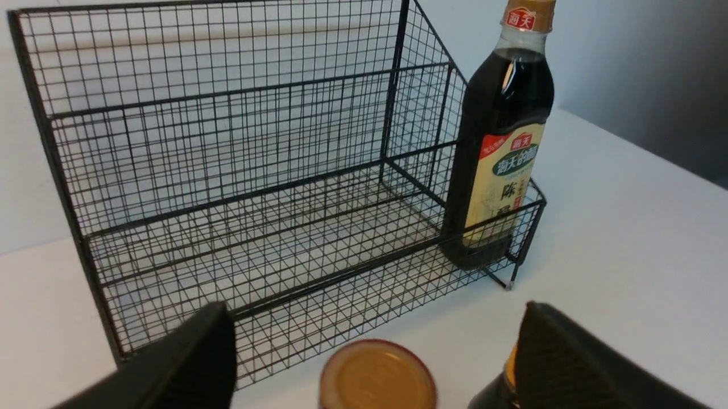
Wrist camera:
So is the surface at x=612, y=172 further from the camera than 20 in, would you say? yes
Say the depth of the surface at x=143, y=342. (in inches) 17.9
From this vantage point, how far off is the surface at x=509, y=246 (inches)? 20.0
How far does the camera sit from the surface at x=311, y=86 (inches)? 23.3
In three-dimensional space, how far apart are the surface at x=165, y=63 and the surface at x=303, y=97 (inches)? 6.0
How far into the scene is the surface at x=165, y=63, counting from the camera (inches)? 19.3
